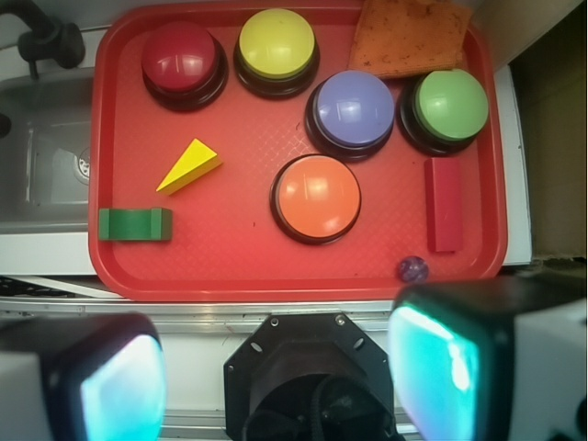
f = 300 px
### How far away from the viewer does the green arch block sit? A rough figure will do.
The depth is 11 in.

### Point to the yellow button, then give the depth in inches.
column 277, row 44, 11 in

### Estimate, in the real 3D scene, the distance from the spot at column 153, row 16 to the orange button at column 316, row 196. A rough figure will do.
10 in or so.

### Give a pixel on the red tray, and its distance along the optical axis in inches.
column 229, row 267, 11 in

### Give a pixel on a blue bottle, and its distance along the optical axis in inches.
I can't see the blue bottle here.

